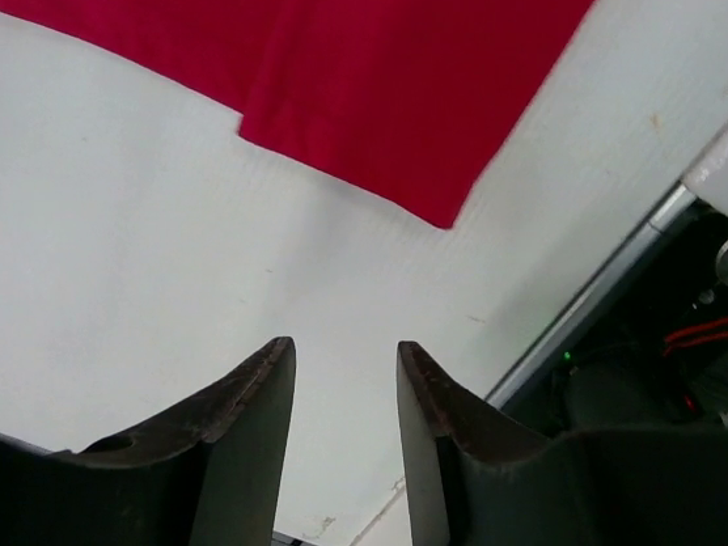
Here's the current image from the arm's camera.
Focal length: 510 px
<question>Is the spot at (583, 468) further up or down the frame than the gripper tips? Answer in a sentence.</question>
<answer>The spot at (583, 468) is further down in the frame.</answer>
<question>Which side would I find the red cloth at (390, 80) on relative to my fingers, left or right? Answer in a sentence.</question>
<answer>In the photo, the red cloth at (390, 80) is found to the right of the gripper.</answer>
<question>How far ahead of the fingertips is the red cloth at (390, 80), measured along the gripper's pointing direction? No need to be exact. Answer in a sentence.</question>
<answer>Along the gripper's pointing direction, the red cloth at (390, 80) lies ahead of the fingertips by 11 centimetres.</answer>
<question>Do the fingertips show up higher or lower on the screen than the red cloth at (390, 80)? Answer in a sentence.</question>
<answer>In the picture, the fingertips appear lower than the red cloth at (390, 80).</answer>
